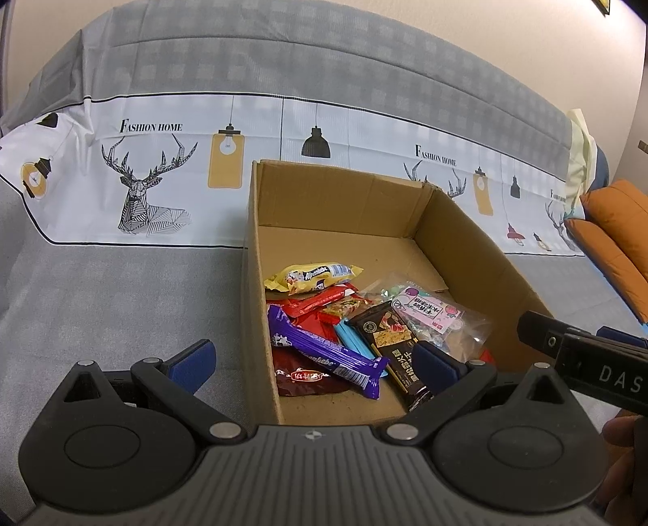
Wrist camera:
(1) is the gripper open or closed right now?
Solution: The gripper is open, with its two fingertips well apart.
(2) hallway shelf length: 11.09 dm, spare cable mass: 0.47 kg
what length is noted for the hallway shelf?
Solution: 11.09 dm
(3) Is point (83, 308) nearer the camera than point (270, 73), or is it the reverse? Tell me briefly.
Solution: That's point (83, 308).
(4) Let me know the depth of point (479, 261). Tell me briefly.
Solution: Approximately 35.4 centimetres.
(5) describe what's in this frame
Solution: An open cardboard box of colorful packaged snacks sits on a grey fabric surface with a deer-and-lamp print band, with a black gripper in the foreground.
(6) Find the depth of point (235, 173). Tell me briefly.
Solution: Approximately 50.7 centimetres.
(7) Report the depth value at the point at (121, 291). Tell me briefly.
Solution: 32.1 centimetres from the camera.
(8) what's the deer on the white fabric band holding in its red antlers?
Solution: Nothing, and the antlers are black and grey.
